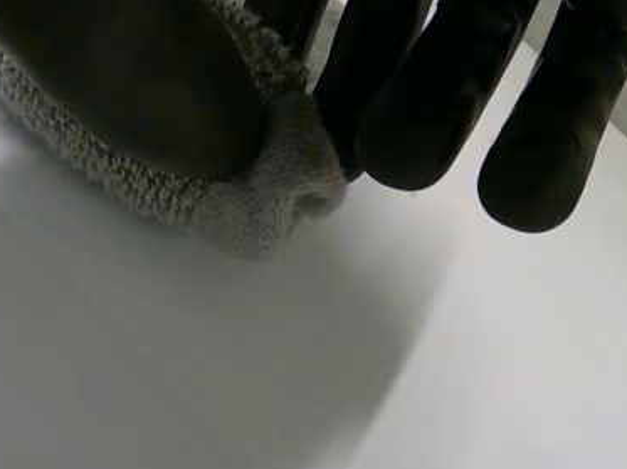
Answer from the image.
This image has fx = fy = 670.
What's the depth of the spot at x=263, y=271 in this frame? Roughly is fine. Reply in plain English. The estimated depth of the spot at x=263, y=271 from the camera is 16cm.
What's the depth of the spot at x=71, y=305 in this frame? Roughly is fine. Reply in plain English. The estimated depth of the spot at x=71, y=305 from the camera is 13cm.
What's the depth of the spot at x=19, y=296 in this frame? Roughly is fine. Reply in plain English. The estimated depth of the spot at x=19, y=296 from the camera is 12cm.
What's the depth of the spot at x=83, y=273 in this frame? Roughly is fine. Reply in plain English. The estimated depth of the spot at x=83, y=273 from the camera is 13cm.
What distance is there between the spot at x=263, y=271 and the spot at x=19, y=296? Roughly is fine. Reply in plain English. The actual distance between the spot at x=263, y=271 and the spot at x=19, y=296 is close to 6cm.
